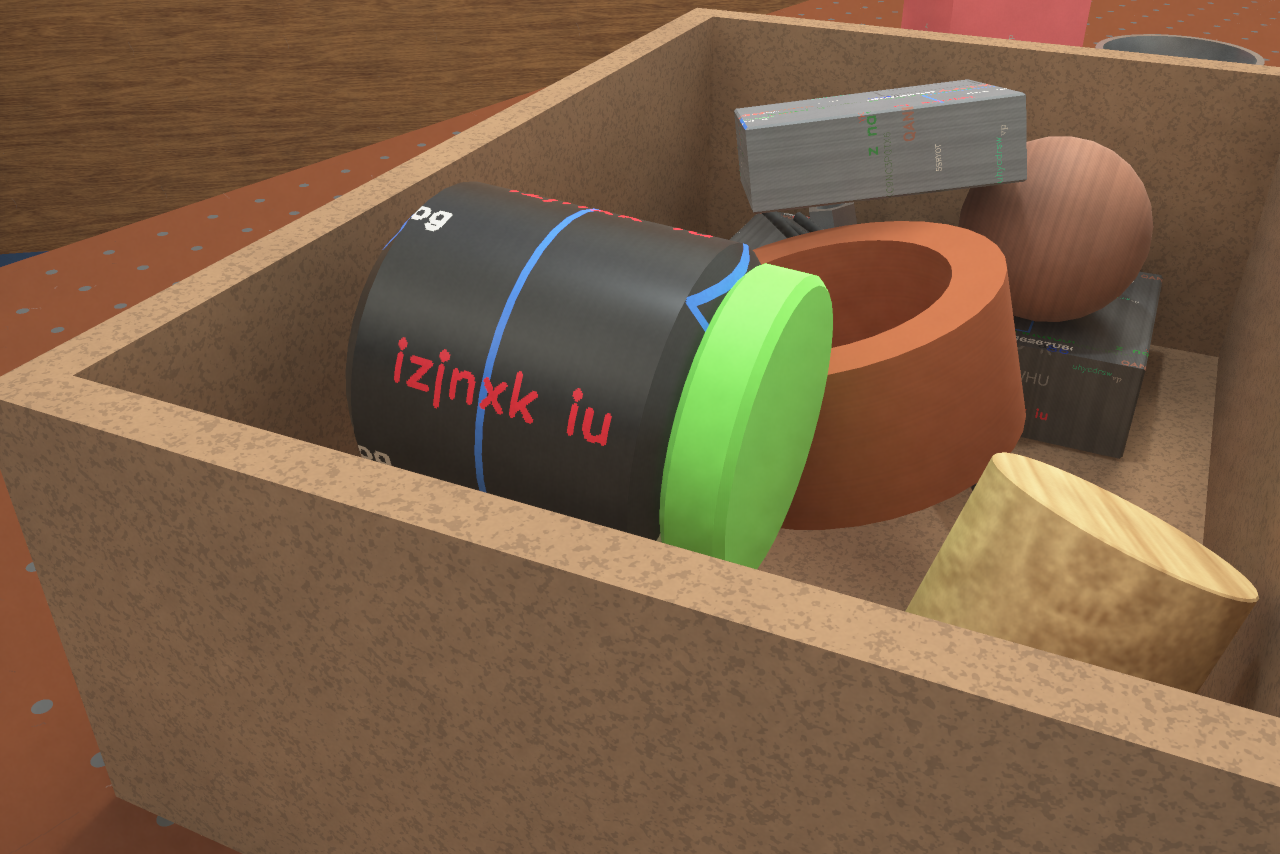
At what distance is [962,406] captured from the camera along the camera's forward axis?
31.1 cm

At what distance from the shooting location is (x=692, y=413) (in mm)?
233

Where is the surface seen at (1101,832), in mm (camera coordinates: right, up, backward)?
(65, -57, -164)

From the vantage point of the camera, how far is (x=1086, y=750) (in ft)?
0.518

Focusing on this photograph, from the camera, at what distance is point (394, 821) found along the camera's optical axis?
24.4 centimetres

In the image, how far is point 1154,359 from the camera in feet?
1.597

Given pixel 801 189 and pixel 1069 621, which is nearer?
pixel 1069 621

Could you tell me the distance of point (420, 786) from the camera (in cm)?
23.3

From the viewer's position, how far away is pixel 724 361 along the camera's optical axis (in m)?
0.233

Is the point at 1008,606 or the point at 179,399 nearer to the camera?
the point at 1008,606

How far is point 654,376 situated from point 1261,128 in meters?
0.329

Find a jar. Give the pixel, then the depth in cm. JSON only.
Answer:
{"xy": [592, 367], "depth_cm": 23.7}

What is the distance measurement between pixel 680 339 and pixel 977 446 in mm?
121

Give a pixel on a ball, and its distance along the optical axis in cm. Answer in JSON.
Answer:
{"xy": [1066, 228], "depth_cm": 38.9}

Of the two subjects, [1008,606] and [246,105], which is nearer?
[1008,606]

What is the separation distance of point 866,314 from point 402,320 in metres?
0.184

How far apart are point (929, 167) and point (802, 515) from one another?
131 mm

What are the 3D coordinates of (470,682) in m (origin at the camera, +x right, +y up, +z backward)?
(-0.031, -0.046, -0.209)

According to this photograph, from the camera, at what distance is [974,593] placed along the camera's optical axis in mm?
229
